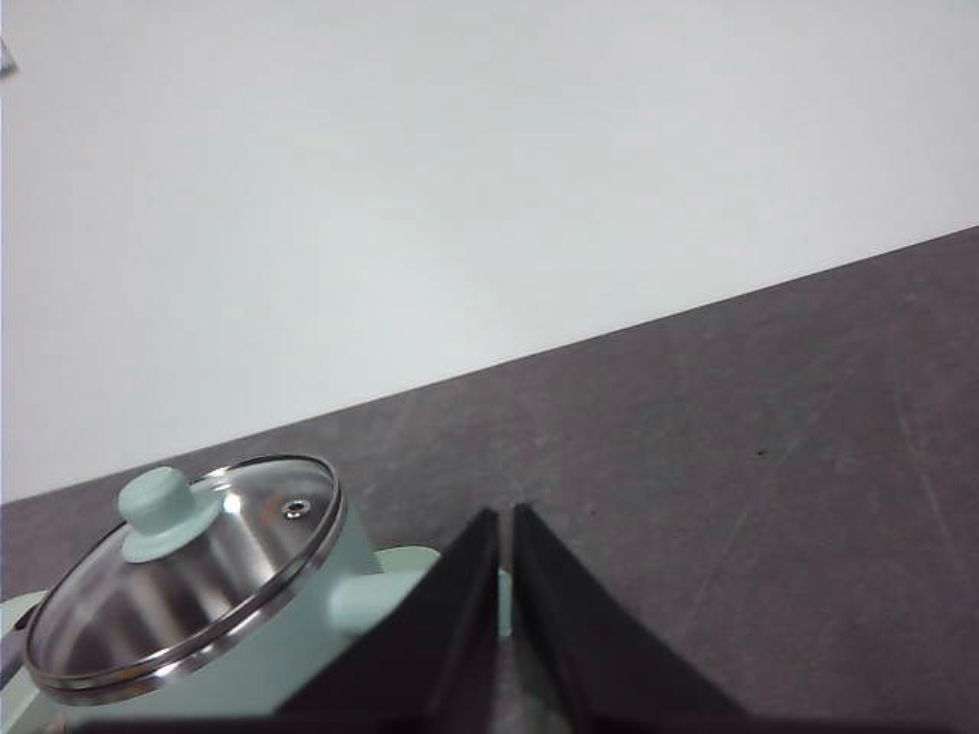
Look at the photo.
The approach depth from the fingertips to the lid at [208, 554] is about 158 mm.
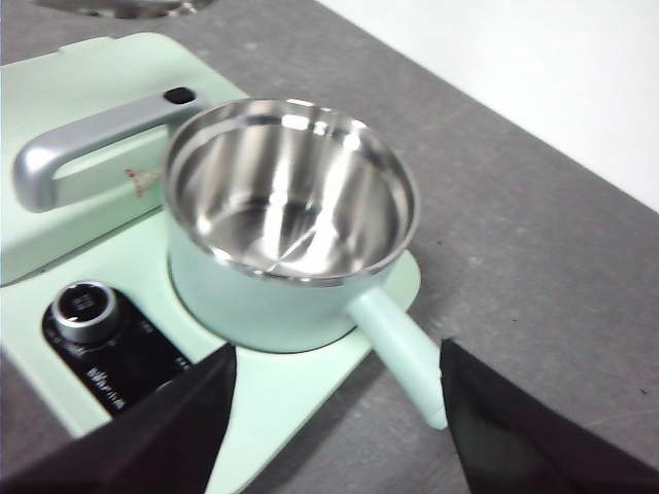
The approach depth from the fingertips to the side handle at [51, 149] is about 173 mm.
